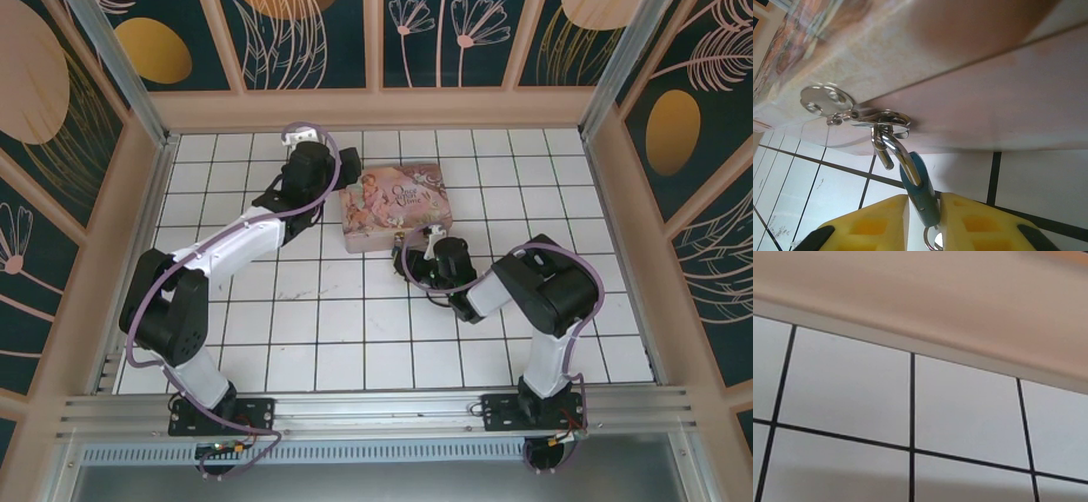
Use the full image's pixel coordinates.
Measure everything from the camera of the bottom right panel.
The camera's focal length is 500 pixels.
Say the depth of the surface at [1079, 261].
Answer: 40.7 centimetres
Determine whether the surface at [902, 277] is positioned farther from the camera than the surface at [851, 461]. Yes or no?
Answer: yes
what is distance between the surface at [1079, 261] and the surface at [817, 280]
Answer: 21.1 centimetres
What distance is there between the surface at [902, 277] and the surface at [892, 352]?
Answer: 6.2 centimetres
